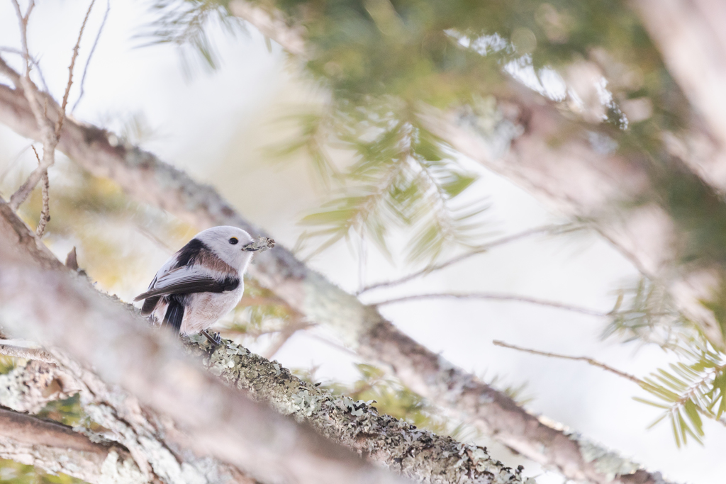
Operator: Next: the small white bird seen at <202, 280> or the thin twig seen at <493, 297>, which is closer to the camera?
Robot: The small white bird.
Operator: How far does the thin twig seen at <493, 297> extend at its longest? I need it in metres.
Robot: 0.131 m.
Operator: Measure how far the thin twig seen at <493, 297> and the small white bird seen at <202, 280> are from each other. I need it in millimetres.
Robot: 164 mm.
